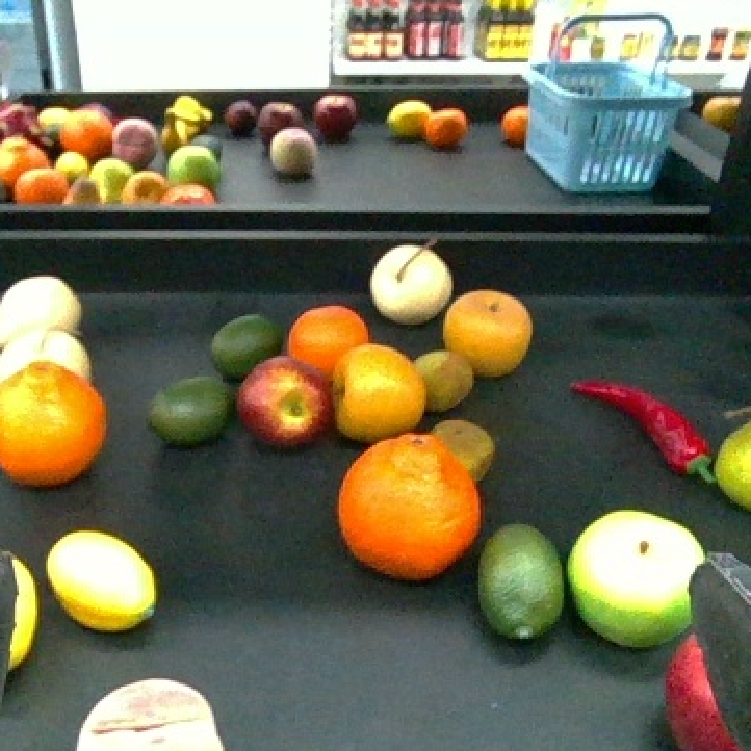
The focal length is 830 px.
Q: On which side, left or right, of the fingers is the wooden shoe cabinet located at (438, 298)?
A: not in view
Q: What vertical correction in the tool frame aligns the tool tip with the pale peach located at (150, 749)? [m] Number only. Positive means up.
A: -0.288
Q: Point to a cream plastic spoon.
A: no cream plastic spoon in this image
